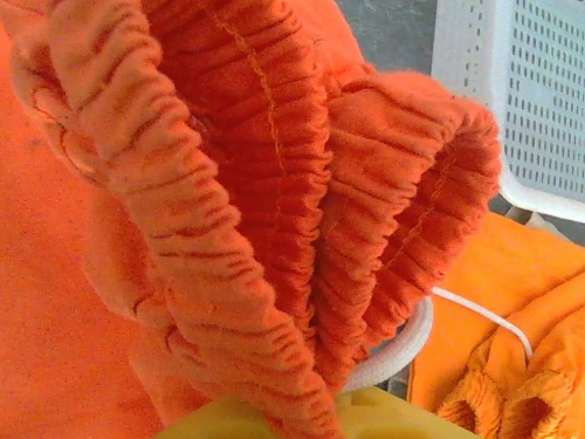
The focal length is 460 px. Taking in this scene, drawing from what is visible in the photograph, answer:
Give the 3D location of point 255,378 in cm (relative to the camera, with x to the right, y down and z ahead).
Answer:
(-0.5, 2.2, 6.3)

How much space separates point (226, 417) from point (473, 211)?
0.053 m

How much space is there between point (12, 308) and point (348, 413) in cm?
19.9

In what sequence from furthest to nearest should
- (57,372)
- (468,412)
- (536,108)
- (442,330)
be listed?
(536,108)
(442,330)
(468,412)
(57,372)

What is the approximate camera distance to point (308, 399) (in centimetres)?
6.0

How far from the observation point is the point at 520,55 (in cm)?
42.1

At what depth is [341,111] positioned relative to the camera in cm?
7.2

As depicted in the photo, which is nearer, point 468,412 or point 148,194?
point 148,194

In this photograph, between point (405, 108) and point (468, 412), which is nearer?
point (405, 108)

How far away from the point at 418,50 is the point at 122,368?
1.041ft

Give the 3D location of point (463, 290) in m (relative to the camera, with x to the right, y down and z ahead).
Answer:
(0.134, 0.056, 0.351)

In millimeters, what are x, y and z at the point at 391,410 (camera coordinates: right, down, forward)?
(16, 32, 74)

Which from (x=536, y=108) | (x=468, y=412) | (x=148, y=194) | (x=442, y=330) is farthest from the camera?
(x=536, y=108)

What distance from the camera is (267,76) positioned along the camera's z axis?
70 millimetres

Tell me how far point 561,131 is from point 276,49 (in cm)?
47.2

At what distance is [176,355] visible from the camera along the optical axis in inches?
2.93

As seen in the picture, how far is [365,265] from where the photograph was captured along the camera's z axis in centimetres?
6.7

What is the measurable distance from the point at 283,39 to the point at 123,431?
9.27 inches

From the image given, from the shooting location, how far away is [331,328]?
0.072 metres

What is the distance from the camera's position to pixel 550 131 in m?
0.440

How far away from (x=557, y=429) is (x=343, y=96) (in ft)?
1.034

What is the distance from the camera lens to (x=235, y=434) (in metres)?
0.071
